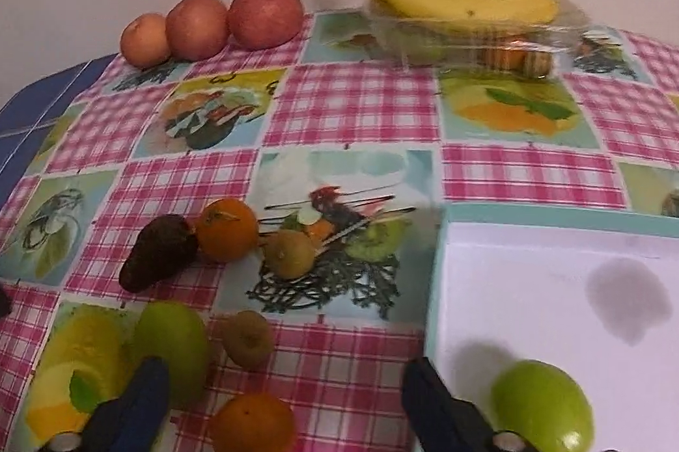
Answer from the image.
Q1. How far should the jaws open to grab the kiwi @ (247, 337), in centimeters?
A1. roughly 3 centimeters

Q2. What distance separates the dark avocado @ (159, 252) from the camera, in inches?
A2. Around 9 inches.

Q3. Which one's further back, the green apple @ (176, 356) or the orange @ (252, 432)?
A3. The green apple lies farther out.

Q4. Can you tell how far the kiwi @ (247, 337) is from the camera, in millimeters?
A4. The kiwi @ (247, 337) sits about 181 millimeters away.

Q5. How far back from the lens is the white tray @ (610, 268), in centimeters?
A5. Approximately 16 centimeters.

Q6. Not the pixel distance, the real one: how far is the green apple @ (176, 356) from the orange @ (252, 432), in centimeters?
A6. About 5 centimeters.

